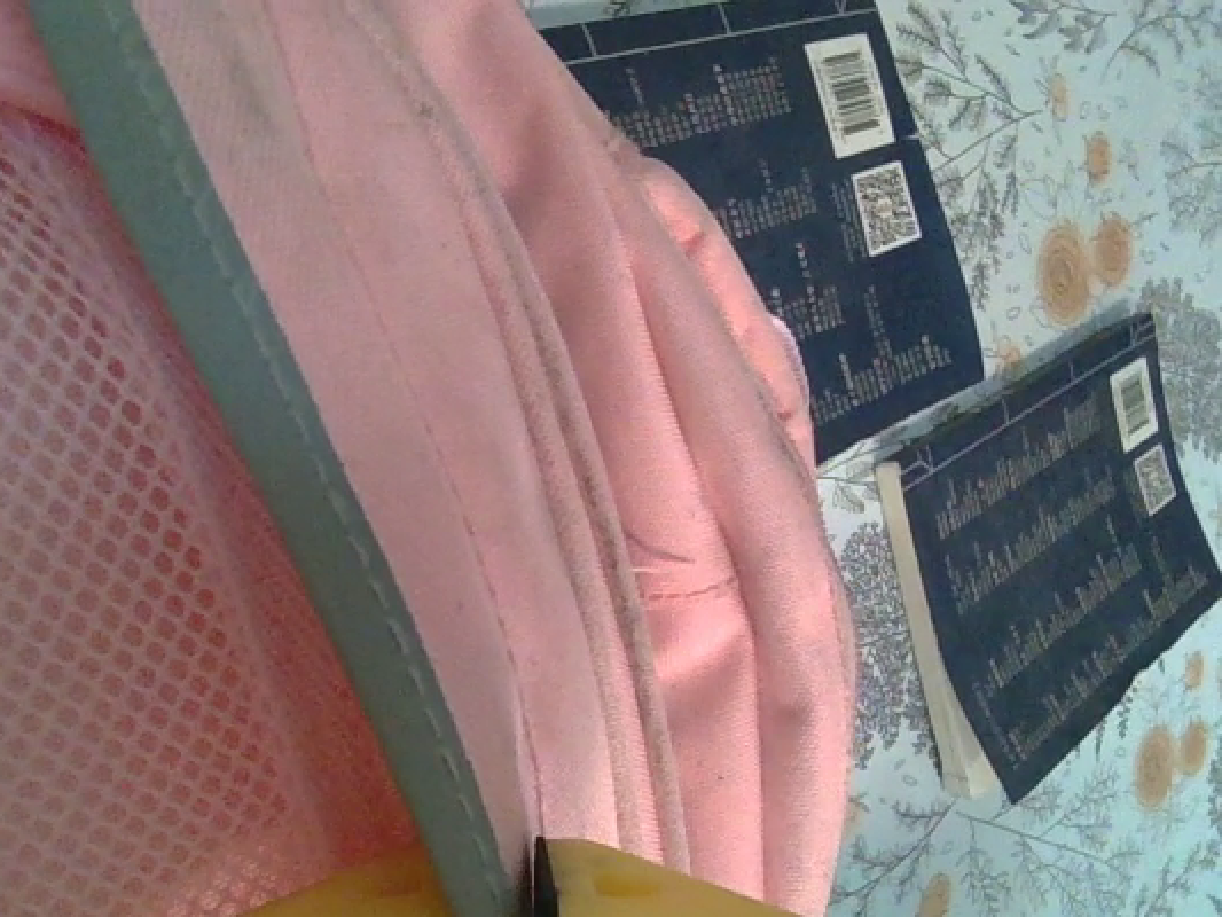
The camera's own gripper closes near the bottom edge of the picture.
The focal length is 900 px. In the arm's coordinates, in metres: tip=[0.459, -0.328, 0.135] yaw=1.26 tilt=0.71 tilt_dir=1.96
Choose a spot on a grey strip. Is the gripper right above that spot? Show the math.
Grey strip: pixel (108, 69)
Spot straight below the gripper: (217, 709)
Offset right in the image ≈ -0.038 m
Offset up in the image ≈ 0.074 m
Image right, in the arm's axes = (cos(yaw), sin(yaw)) = (cos(1.26), sin(1.26)) = (0.306, 0.952)
Image up, in the arm's axes = (-sin(yaw), cos(yaw)) = (-0.952, 0.306)
Move = offset right × image right + offset up × image up = -0.038 × (0.306, 0.952) + 0.074 × (-0.952, 0.306) = (-0.082, -0.014) m
Goal = tip + move = (0.459, -0.328) + (-0.082, -0.014) = (0.377, -0.342) m
Length of the move = √((-0.082)² + (-0.014)²) = 0.083 m
Lined up (within 0.02 m)? 0.083 ≥ 0.02, so no
